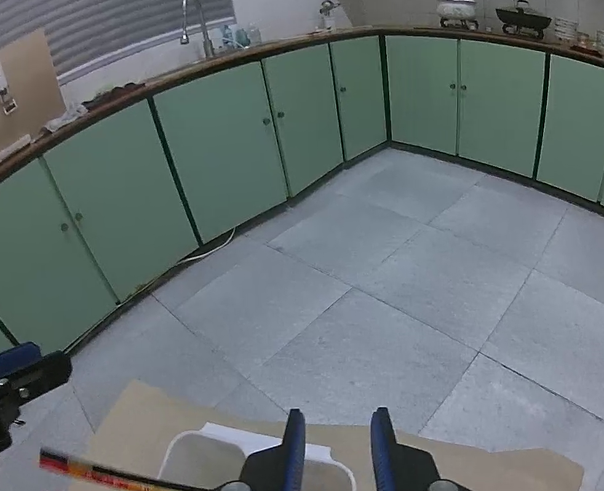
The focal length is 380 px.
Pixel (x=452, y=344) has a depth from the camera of 3 ft.
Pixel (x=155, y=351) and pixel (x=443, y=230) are 4 ft apart.
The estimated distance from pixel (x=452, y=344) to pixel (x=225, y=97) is 4 ft.
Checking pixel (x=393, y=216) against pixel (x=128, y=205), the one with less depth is pixel (x=128, y=205).
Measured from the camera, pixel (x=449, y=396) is 3 ft away.
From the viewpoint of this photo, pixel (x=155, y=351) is 4 ft away.
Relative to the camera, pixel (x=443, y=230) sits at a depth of 5 ft.
